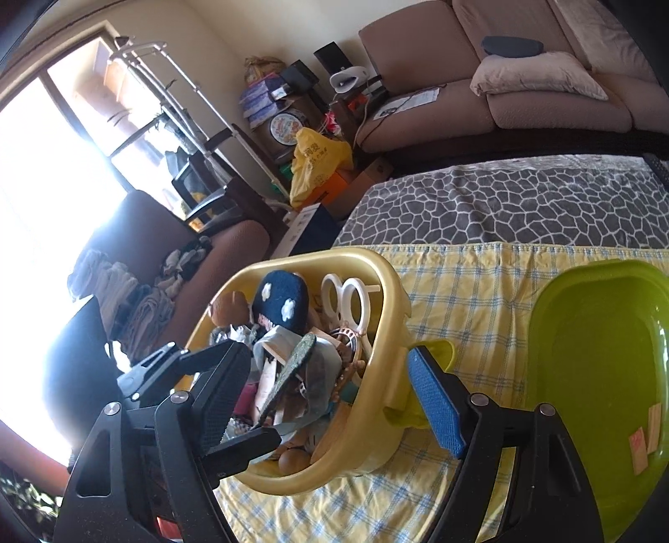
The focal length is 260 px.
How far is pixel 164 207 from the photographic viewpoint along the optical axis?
1148 millimetres

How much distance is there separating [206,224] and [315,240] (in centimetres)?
65.8

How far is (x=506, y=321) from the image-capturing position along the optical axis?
0.768ft

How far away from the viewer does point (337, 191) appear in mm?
1084

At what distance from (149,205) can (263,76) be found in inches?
46.29

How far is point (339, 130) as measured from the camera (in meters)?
1.156

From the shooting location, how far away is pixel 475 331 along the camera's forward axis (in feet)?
0.841

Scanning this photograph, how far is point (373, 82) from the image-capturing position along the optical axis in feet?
3.672

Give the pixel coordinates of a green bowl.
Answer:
(594, 343)

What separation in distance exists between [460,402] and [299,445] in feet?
0.423

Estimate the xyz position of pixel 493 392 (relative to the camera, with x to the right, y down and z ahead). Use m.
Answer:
(0.165, 0.115, 0.201)

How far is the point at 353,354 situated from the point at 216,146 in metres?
1.271

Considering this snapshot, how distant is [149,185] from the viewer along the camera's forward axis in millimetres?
1409

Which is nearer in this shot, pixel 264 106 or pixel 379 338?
pixel 379 338

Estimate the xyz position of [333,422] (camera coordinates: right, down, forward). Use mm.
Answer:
(3, 91, 143)

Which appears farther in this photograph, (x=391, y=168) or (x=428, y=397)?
(x=391, y=168)

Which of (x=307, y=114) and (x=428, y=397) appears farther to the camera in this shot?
(x=307, y=114)

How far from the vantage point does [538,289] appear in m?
0.231
